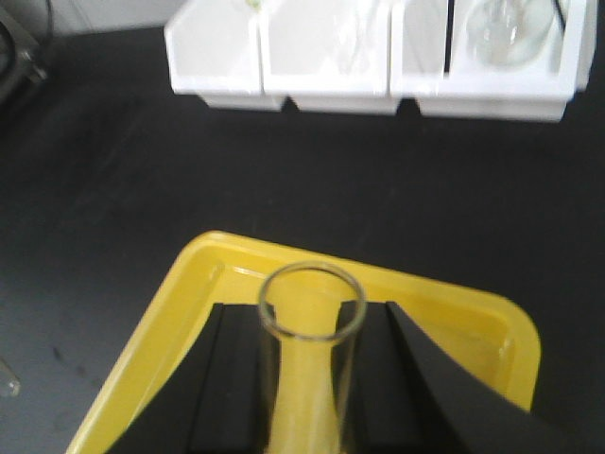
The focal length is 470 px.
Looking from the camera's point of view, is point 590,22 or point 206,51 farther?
point 206,51

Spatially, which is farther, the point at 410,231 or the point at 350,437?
the point at 410,231

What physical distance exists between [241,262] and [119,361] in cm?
14.3

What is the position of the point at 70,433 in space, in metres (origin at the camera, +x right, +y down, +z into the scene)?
(-0.222, 0.214, 0.452)

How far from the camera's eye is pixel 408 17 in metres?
0.436

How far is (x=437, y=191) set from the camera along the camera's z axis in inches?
17.17

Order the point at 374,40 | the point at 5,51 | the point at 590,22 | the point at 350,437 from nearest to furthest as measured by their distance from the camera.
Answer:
the point at 350,437, the point at 590,22, the point at 374,40, the point at 5,51

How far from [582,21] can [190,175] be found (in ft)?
1.461

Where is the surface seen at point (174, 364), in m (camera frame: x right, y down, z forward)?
(-0.118, 0.142, 0.435)

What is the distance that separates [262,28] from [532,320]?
39.7 cm

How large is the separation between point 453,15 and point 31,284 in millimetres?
590

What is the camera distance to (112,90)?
834 mm

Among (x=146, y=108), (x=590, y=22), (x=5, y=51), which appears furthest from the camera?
(x=5, y=51)

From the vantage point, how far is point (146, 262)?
545 millimetres

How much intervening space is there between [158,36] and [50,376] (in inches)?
25.07

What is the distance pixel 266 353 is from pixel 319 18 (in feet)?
1.836

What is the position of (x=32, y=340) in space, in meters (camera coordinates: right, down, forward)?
(-0.313, 0.151, 0.548)

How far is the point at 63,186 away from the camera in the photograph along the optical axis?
71.3cm

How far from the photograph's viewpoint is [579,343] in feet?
1.050

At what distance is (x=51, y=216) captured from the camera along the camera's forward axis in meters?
0.681

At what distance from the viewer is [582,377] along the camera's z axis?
0.308m

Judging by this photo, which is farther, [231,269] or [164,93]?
[164,93]

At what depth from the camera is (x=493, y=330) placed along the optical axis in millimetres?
329
